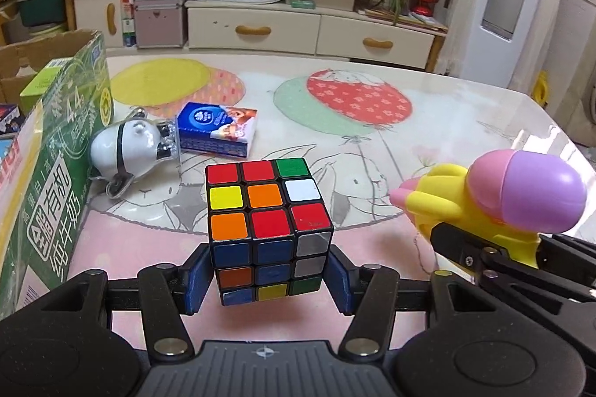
Set the gripper width for the dark patterned cube at <270, 228>: how wide is it? -> 0.047 m
If you measured straight from the cardboard box at <16, 251> to the blue box at <224, 131> with a ruler, what would you get? -> 0.202 m
Which object, the blue box at <224, 131> or the dark patterned cube at <270, 228>, has more distance to the camera? -> the blue box
